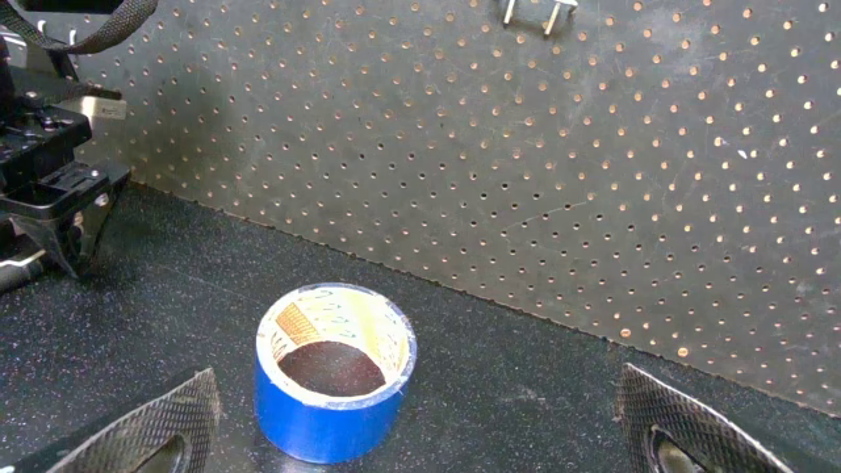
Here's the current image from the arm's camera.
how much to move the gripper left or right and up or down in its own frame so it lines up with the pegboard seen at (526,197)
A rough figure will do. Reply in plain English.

It's 0.08 m to the right and 0.06 m down.

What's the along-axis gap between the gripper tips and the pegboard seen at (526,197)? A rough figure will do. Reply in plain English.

Looks like 0.24 m.

